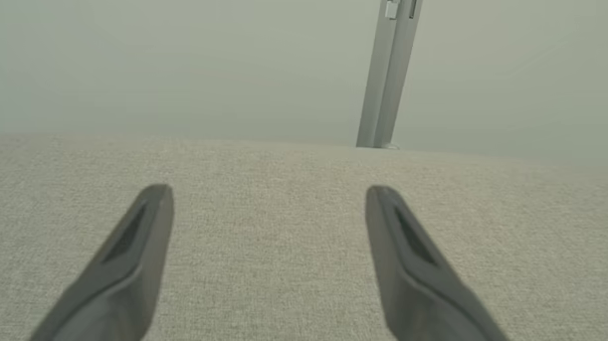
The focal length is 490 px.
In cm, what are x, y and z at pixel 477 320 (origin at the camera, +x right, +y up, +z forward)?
(2.6, -2.2, 7.4)

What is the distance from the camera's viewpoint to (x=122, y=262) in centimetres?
8.1

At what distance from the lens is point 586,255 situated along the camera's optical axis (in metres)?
0.39

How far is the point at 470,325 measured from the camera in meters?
0.07

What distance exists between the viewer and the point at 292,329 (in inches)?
11.29

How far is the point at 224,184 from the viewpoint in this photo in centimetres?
43.0

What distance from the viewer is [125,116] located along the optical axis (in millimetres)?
822

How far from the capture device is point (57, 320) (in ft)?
0.23

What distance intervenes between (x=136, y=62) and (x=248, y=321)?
2.022 feet

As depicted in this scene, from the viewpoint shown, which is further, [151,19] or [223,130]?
[223,130]

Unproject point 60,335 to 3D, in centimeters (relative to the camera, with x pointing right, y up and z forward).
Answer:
(-3.6, -2.4, 6.7)

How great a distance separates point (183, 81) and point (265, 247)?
20.90 inches

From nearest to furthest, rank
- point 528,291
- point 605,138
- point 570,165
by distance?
1. point 528,291
2. point 570,165
3. point 605,138

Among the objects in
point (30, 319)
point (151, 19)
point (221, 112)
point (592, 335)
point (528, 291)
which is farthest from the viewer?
point (221, 112)

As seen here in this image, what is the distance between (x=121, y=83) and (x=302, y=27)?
31.5cm

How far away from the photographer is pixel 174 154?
47.7 centimetres

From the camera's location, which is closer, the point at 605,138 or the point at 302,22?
the point at 302,22

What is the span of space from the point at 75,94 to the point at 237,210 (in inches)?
21.63

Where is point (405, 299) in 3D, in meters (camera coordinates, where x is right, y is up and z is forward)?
(0.017, -0.022, 0.083)

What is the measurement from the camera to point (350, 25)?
0.81 meters

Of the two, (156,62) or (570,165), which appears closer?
(570,165)

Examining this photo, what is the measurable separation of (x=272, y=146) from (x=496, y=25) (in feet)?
1.71

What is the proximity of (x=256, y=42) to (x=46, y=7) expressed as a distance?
0.34m
